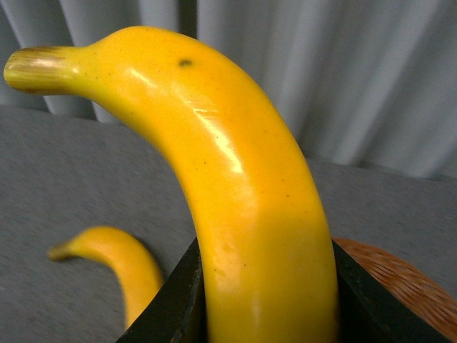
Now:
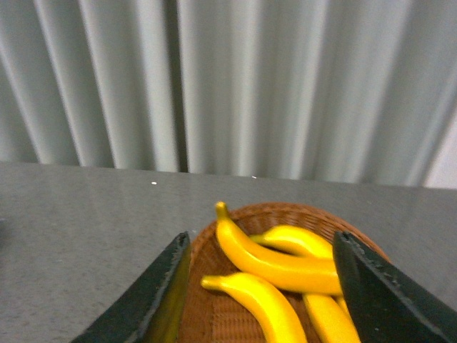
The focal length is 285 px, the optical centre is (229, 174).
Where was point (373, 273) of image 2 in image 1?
on the gripper
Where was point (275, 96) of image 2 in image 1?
[346, 40]
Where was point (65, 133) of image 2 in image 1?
hidden
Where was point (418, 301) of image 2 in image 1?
on the gripper
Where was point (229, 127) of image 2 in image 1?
[263, 81]
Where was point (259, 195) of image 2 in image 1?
hidden
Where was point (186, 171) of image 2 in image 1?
hidden
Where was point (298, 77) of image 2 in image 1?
[396, 12]
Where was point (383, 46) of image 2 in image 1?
out of view
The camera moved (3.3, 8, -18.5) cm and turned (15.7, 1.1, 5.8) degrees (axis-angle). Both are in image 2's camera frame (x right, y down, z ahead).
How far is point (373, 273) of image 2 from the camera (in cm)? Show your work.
In image 1: it moves with the camera, so can't triangulate
Estimated depth ≈ 7.7 cm
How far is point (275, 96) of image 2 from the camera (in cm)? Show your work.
In image 1: (346, 40)
Lens distortion: small
With the camera's turn undone = (346, 40) rotated by (-15.7, -1.1, -5.8) degrees = (321, 117)
Parallax in x = 321 - 275 = 46 px
Pixels from centre = 321 - 229 = 92 px
Depth = (focal length × move right - pixels from centre × move ahead) / parallax = (285 × 3.3 - 92 × (-18.5)) / 46 = (940.5 - (-1702)) / 46 = 2642.5 / 46 = 57.4 cm
